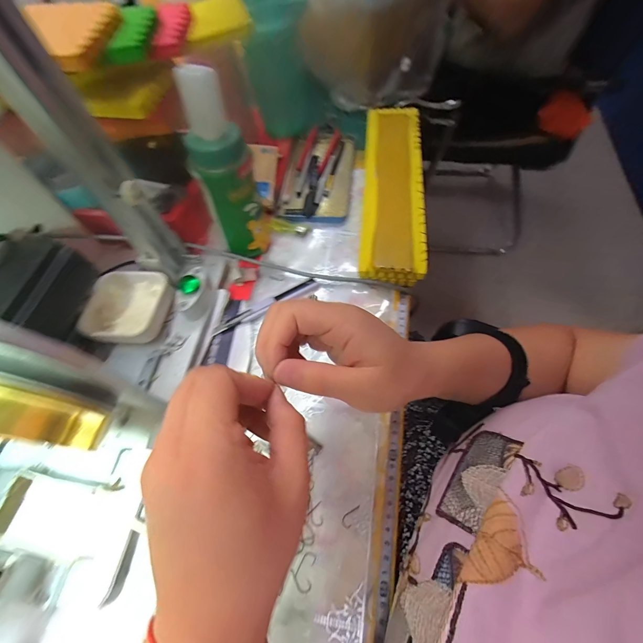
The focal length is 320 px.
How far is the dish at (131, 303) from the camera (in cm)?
34.8
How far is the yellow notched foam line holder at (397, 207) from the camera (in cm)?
44.0
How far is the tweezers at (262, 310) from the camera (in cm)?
37.9
